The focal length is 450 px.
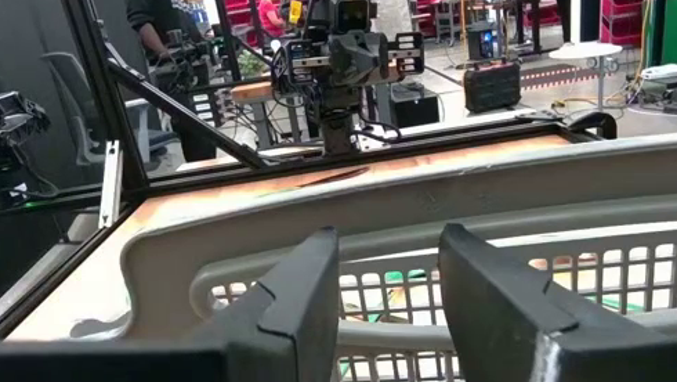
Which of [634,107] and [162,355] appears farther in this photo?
[634,107]

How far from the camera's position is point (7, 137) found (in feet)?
2.278

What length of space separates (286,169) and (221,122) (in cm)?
159.0

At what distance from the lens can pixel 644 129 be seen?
3.319 m

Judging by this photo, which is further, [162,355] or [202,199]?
[202,199]

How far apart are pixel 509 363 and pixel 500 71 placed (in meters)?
4.754

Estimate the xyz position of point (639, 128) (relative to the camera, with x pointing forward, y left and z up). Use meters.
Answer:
(3.368, -2.299, 0.482)

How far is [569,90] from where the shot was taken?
4.359 metres

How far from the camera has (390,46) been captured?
1.996 ft

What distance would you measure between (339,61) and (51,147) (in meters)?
1.789

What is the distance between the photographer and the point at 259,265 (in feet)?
0.490

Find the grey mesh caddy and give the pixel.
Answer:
(458, 223)

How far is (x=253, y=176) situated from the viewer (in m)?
0.771

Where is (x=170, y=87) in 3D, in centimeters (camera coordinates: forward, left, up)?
(215.2, 80.3, 49.5)

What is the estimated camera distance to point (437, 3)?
4.981 meters

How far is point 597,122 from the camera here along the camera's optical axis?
2.272ft

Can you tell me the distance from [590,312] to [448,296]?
35 mm

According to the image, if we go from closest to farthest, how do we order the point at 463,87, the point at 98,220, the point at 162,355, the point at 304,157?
the point at 162,355 → the point at 98,220 → the point at 304,157 → the point at 463,87
